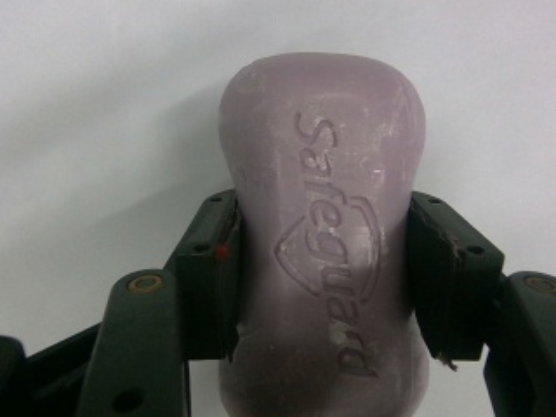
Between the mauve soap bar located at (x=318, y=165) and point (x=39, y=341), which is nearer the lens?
Closer: the mauve soap bar located at (x=318, y=165)

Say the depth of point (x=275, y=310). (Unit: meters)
I'd estimate 0.076 meters.

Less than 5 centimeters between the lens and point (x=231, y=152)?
No

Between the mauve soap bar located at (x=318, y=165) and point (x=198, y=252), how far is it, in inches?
Around 1.2 inches, point to point.

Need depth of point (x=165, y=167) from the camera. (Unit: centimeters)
I'd estimate 13.9 centimeters.

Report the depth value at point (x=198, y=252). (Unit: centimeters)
I'd estimate 6.9 centimeters.

